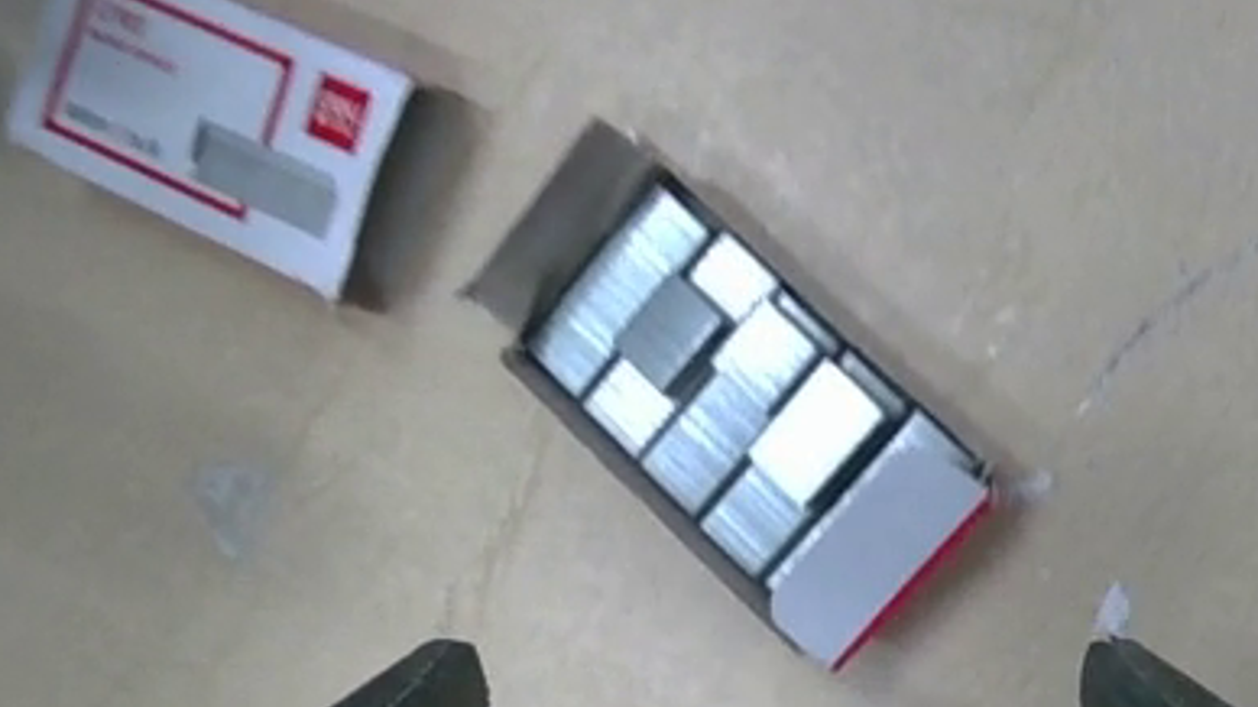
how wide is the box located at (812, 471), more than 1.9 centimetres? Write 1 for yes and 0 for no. 1
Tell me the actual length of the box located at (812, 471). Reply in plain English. My estimate is 8.7 centimetres.
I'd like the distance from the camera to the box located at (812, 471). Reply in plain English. I'd say 20.6 centimetres.
